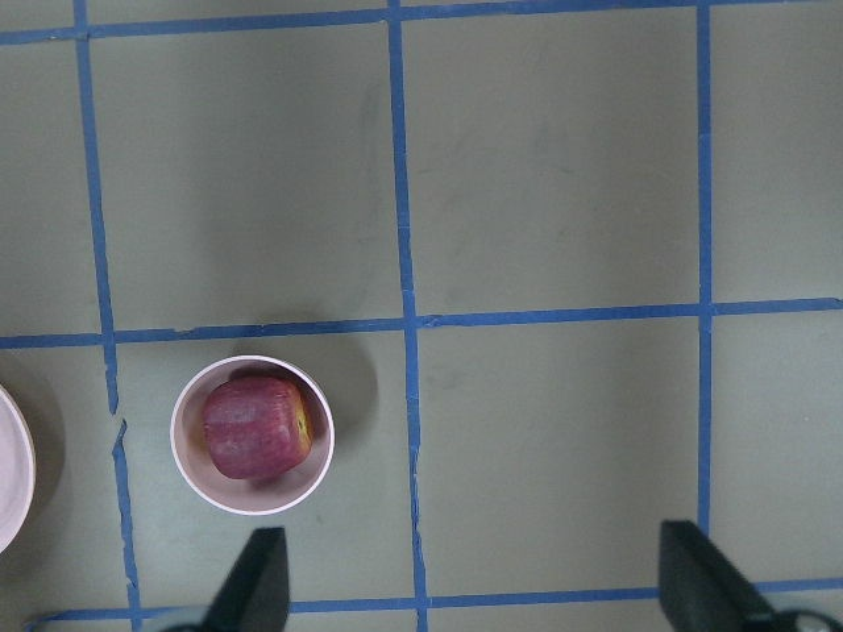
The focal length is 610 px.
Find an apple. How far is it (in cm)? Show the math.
Location: (253, 415)
Edges: (246, 377), (266, 477)
Size in the image = √((266 - 246)² + (477 - 377)²) = 102 px
True size ≈ 7.3 cm
Depth = focal length · true size / size in the image = 610 · 7.3 / 102 = 43.7 cm
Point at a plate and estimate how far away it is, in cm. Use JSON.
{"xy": [16, 440], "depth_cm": 49.5}
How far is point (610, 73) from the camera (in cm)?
46.6
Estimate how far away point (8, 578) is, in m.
0.52
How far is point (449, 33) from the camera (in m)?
0.46
